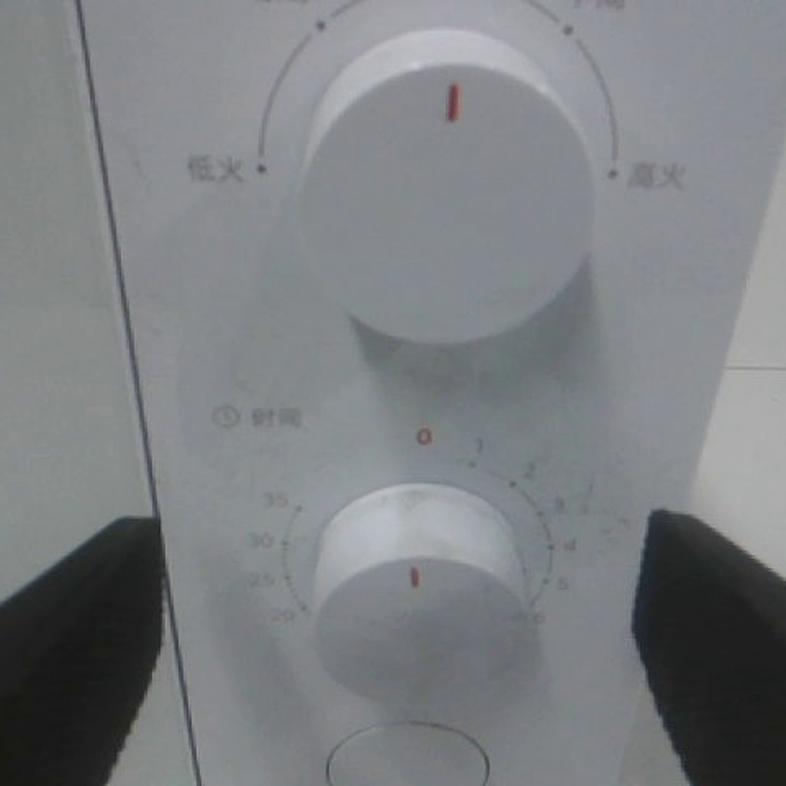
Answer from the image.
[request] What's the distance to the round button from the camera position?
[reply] 7 inches.
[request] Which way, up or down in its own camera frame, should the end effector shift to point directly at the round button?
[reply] Down.
